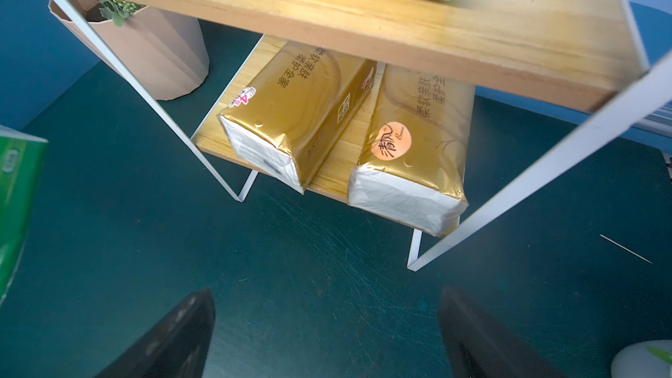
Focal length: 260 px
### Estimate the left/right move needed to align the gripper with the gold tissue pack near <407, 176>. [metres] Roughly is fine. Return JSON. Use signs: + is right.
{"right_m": 0.06}

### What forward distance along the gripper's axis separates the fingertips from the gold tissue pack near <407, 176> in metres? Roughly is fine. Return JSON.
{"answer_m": 0.09}

